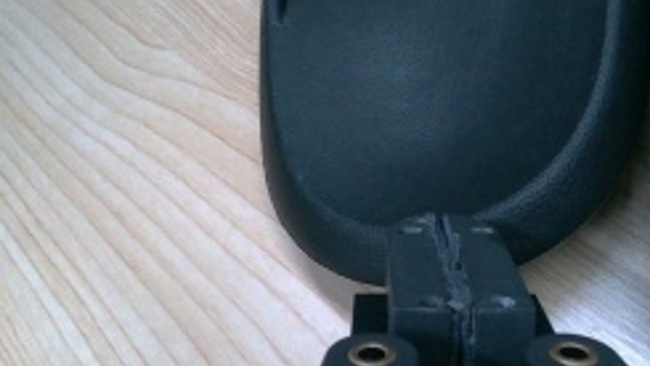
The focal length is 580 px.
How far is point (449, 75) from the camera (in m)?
0.114
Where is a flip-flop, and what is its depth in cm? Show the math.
Pixel: (457, 41)
Endpoints: (261, 99), (643, 99)
Size in the image = 643 - 261 = 382 px
True size: about 7.7 cm
Distance = focal length * true size / size in the image = 580 * 7.7 / 382 = 11.7 cm
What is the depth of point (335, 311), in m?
0.133
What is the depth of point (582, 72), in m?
0.097
